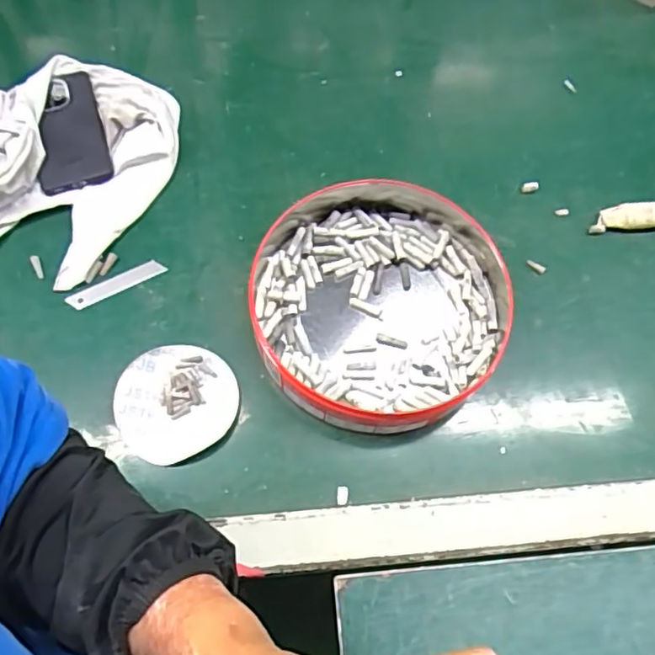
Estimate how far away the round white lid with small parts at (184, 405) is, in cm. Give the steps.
Edges: (112, 405), (240, 405)
True span ≈ 12.8 cm
Apparent span = 240 - 112 = 128 px
Focal length ≈ 610 px
Depth = focal length · true span / apparent span = 610 · 12.8 / 128 = 61.0 cm
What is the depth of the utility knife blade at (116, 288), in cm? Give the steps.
Edges: (69, 305), (161, 264)
True span ≈ 11.2 cm
Apparent span = √((161 - 69)² + (305 - 264)²) = 101 px
Depth = focal length · true span / apparent span = 610 · 11.2 / 101 = 67.6 cm
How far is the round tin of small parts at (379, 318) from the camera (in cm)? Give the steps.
Edges: (248, 306), (513, 306)
True span ≈ 27.7 cm
Apparent span = 513 - 248 = 265 px
Depth = focal length · true span / apparent span = 610 · 27.7 / 265 = 63.8 cm
